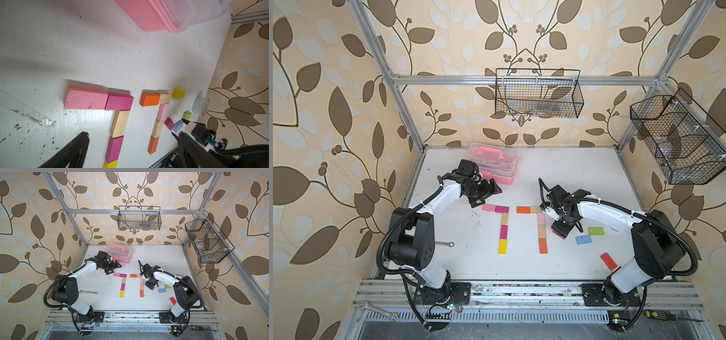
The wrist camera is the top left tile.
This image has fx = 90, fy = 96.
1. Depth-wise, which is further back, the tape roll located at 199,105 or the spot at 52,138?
The tape roll located at 199,105, it's more distant.
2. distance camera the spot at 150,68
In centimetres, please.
It's about 23.6 cm away.
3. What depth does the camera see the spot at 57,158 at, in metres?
The spot at 57,158 sits about 0.062 m away.
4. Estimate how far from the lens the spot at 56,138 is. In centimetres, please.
I'd estimate 14.8 cm.
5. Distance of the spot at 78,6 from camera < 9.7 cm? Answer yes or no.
no
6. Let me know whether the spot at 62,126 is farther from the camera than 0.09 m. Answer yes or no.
yes
